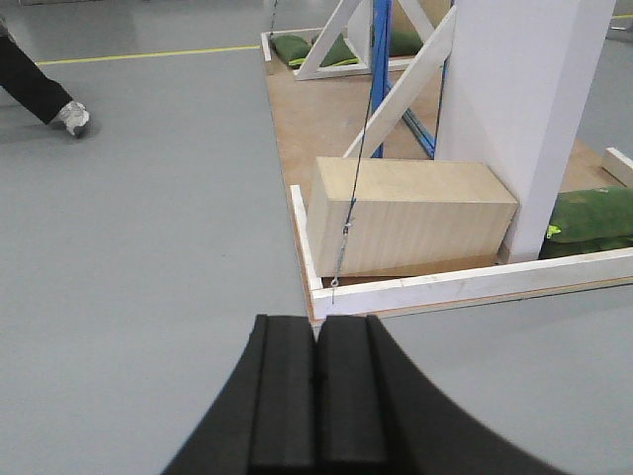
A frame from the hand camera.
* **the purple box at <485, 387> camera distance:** no purple box in view
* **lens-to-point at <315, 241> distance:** 1.31 m
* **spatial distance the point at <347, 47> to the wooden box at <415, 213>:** 1.95 m
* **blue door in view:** no
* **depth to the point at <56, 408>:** 1.12 m
